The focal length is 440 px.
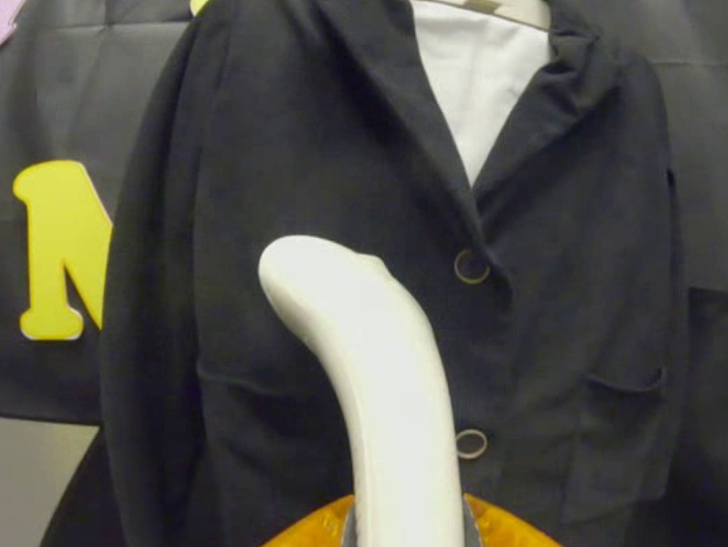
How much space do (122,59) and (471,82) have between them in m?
0.619

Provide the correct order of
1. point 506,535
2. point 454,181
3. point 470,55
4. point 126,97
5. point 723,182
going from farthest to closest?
point 126,97
point 723,182
point 470,55
point 454,181
point 506,535

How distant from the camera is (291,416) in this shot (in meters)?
0.237

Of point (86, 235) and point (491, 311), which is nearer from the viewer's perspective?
point (491, 311)

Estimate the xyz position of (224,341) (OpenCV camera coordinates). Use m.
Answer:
(-0.079, 0.041, 0.235)

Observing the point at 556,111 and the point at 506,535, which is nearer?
the point at 506,535

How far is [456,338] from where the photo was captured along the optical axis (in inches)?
9.19

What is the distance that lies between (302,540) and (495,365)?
6.58 inches

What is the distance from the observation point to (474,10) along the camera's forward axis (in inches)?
10.34

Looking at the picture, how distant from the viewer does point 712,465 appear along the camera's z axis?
0.374 m

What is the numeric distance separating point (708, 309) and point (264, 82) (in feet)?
1.778

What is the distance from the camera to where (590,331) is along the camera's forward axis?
0.827 ft

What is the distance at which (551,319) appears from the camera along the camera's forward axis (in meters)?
0.246

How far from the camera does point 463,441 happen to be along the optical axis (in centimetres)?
23.0

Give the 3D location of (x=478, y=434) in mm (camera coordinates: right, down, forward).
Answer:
(65, 105, 231)

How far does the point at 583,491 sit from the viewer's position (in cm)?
25.3

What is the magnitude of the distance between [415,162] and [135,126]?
55.4 cm
